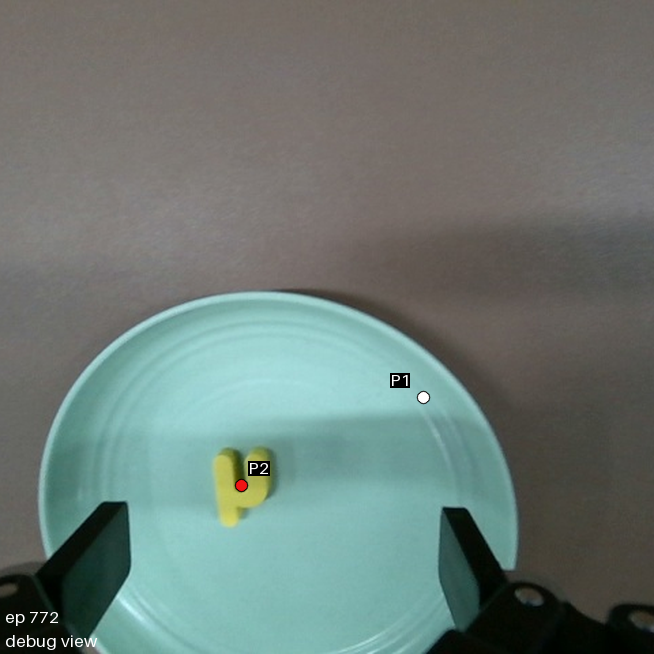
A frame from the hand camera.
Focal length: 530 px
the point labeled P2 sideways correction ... 2.4 cm to the left.
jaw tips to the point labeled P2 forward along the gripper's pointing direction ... 6.8 cm.
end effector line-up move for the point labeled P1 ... 5.3 cm to the right; 3.1 cm up.
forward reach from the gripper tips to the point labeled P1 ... 5.5 cm.
